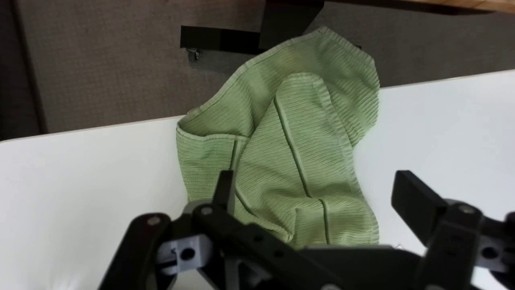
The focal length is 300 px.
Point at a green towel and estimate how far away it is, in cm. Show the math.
Position in the image: (278, 129)
Edges: (176, 137), (361, 138)
Size in the image = √((361 - 176)² + (138 - 137)²) = 185 px
Physical size ≈ 23.4 cm
Depth = focal length × physical size / size in the image = 300 × 23.4 / 185 = 37.9 cm
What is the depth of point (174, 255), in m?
0.112
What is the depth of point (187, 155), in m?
0.362
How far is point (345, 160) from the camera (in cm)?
38.3
